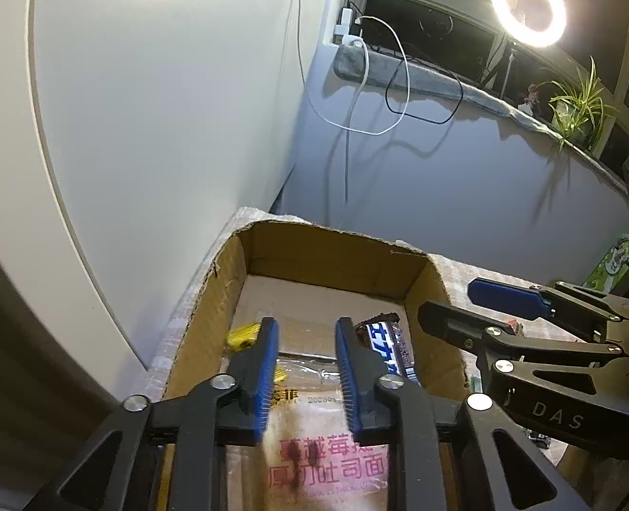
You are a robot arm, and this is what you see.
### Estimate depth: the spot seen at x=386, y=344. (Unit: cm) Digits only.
20.6

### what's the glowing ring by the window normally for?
giving light

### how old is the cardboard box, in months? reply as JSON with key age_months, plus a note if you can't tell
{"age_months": null, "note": "can't tell the box's age from the photo"}

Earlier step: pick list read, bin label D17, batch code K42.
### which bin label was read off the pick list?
D17

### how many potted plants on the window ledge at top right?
one

